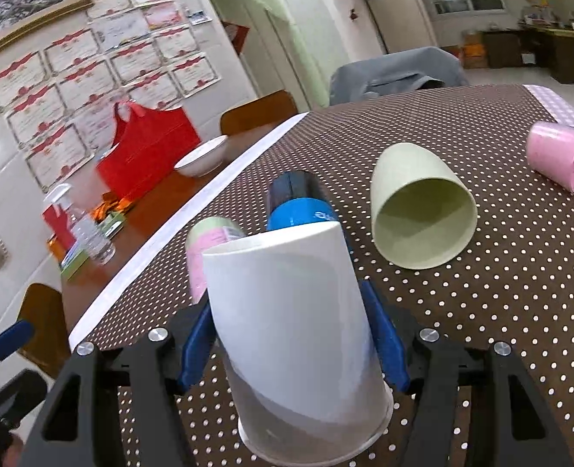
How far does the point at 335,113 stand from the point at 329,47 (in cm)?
183.7

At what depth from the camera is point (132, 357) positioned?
0.065 m

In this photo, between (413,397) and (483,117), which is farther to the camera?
(483,117)

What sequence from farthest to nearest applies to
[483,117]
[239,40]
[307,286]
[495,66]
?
[495,66]
[239,40]
[483,117]
[307,286]

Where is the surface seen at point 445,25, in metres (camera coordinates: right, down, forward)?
(2.635, -3.406, 2.822)

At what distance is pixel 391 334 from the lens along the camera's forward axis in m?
0.079

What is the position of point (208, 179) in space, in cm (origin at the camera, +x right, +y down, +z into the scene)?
(-19.3, -13.1, 62.8)

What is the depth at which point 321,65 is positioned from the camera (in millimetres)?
2031

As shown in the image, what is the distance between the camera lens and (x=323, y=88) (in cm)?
213.4

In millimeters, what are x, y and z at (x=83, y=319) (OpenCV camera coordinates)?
(-365, 161, 358)

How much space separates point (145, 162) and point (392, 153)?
90.7cm

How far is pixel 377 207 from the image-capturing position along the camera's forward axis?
0.570 feet

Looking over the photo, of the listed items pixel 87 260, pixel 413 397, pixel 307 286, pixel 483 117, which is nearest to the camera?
pixel 307 286

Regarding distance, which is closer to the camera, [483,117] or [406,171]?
[406,171]

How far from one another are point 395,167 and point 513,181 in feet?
0.503

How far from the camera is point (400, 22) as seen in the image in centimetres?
245.8

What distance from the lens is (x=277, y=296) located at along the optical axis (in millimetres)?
76

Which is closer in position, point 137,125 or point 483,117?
point 483,117

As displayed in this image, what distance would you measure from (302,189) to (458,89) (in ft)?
1.680

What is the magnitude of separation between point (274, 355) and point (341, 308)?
0.025 metres

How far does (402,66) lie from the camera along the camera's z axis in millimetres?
704

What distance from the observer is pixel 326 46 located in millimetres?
1891

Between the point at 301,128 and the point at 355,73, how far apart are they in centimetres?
40.7
